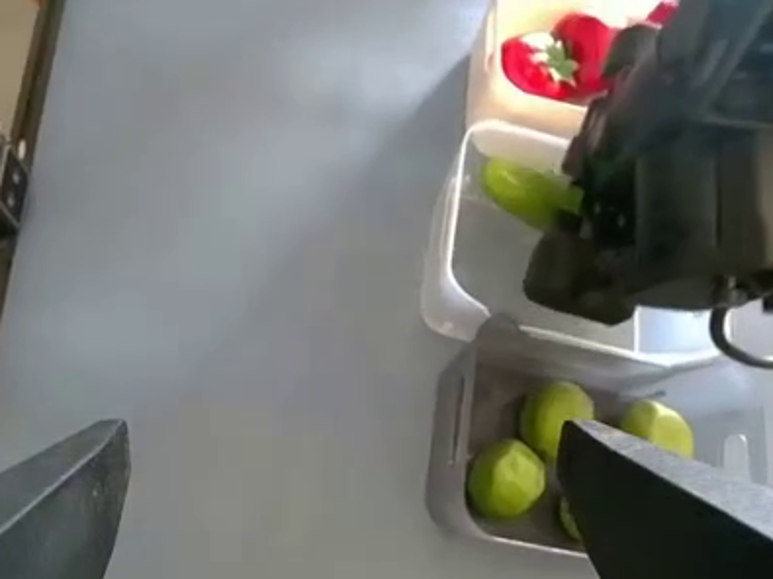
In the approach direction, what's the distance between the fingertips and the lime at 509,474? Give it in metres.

around 0.260 metres

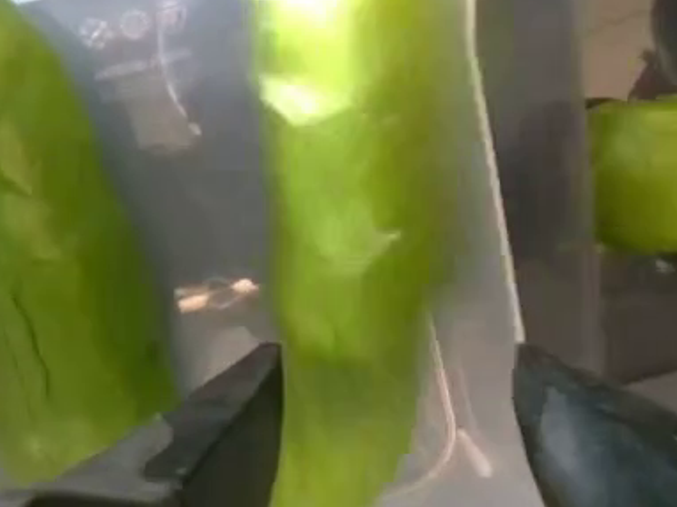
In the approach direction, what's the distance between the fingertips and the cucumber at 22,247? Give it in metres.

around 0.011 metres

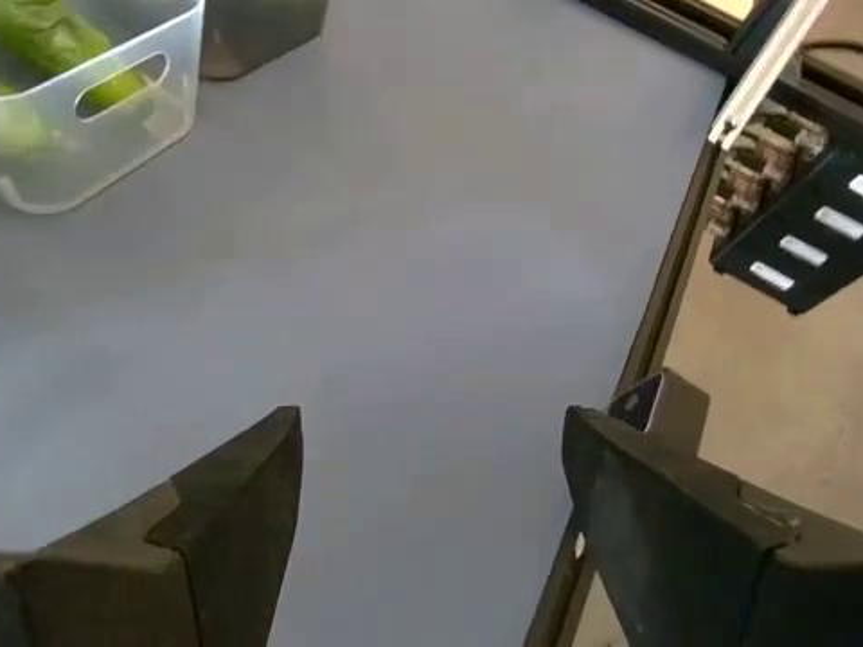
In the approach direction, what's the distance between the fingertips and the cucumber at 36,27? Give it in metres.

around 0.273 metres

